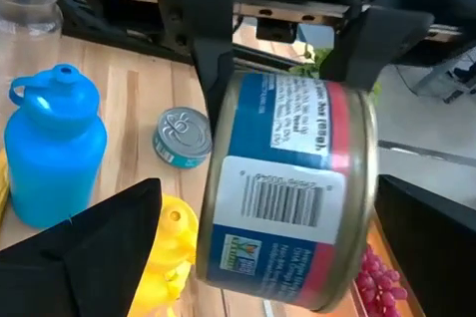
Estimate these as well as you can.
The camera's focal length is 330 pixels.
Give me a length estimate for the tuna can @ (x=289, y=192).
7.0 cm or so.
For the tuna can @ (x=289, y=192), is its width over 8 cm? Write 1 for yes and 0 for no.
0
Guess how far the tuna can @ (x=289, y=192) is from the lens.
Depth: 8.4 cm.
